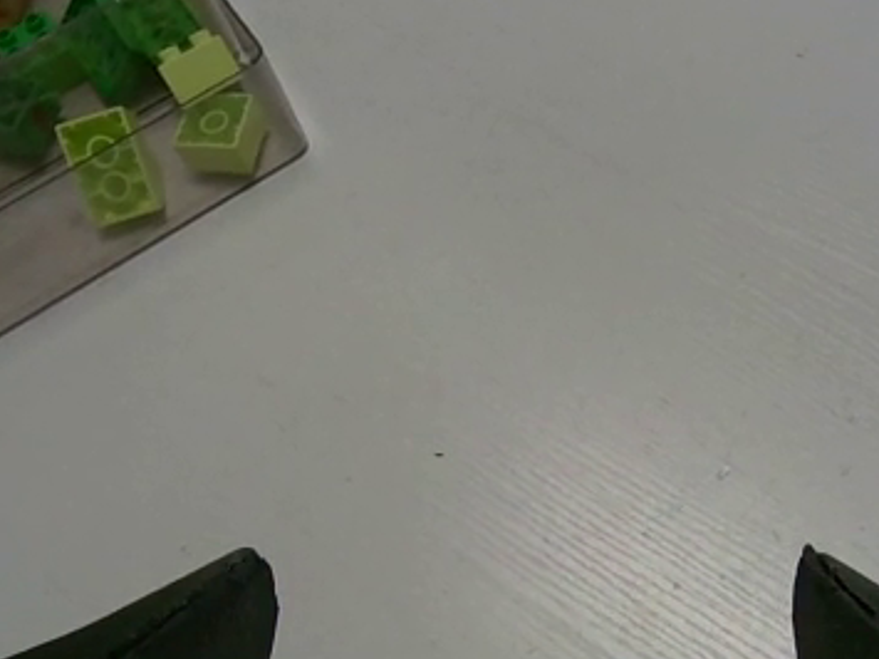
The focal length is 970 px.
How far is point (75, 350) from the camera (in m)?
0.435
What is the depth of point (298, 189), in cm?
45.7
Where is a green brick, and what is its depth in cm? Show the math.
Pixel: (117, 174)
Endpoints: (78, 181), (147, 153)
Size in the image = √((147 - 78)² + (181 - 153)²) = 74 px
Actual size ≈ 3.2 cm
Depth = focal length · actual size / size in the image = 970 · 3.2 / 74 = 41.9 cm
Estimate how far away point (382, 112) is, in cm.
46.9
